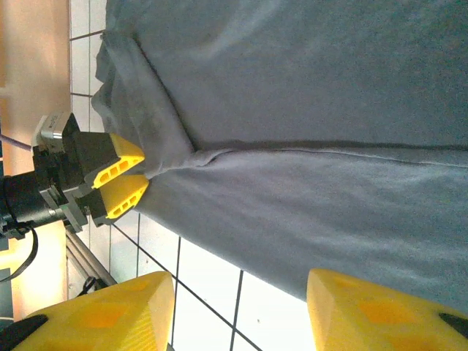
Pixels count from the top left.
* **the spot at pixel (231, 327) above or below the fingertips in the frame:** below
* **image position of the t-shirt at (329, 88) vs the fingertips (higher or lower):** higher
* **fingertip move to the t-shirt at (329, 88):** 2.4 inches right; 1.6 inches up; 5.0 inches forward
